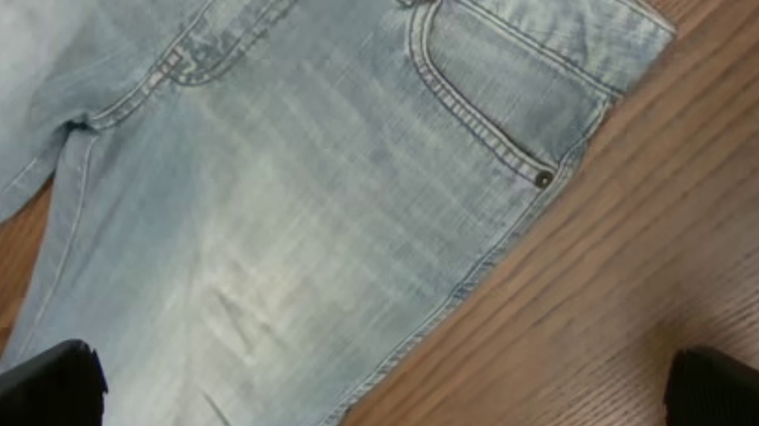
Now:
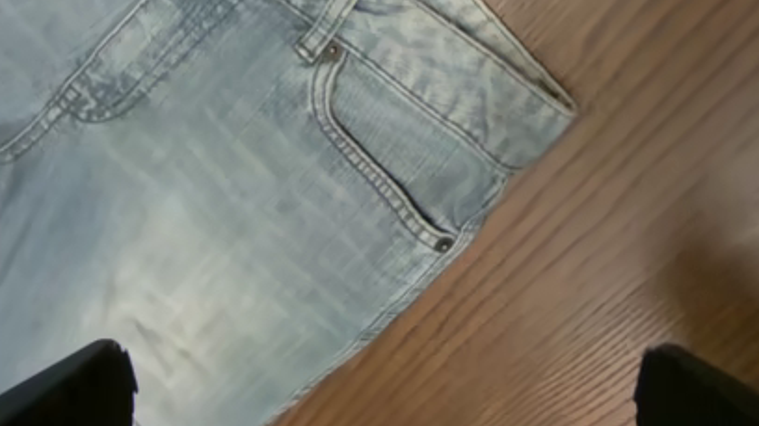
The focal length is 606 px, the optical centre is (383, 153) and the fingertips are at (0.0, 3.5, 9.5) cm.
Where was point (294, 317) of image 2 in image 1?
[384, 277]
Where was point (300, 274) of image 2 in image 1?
[393, 227]
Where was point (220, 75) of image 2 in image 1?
[319, 26]
